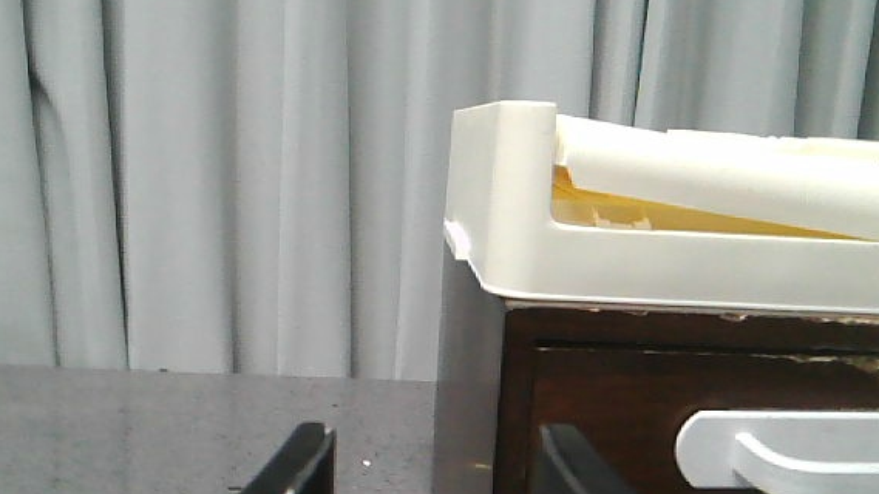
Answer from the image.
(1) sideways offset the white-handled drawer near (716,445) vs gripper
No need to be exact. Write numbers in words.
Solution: right: eleven centimetres
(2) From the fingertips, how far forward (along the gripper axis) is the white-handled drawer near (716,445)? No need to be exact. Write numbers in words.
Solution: fifteen centimetres
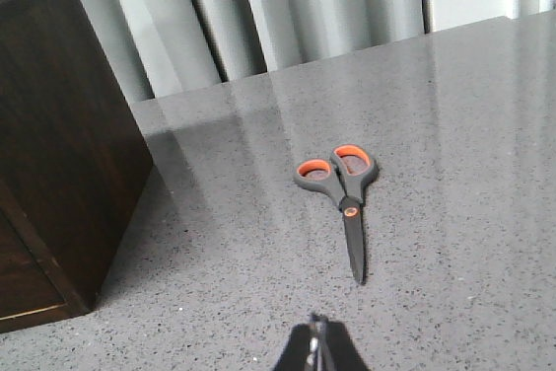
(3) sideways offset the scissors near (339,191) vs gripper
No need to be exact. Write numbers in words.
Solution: right: two centimetres
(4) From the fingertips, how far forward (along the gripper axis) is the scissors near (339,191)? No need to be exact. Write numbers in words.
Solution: thirty-one centimetres
